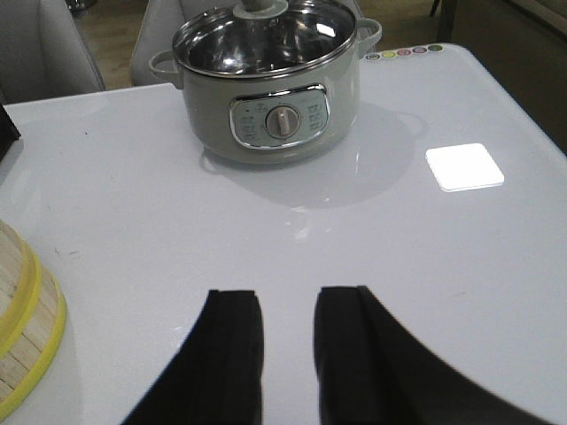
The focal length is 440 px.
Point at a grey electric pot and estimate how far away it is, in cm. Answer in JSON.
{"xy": [284, 92], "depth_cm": 49.3}
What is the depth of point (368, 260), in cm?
45.9
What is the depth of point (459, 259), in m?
0.448
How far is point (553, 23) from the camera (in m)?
1.076
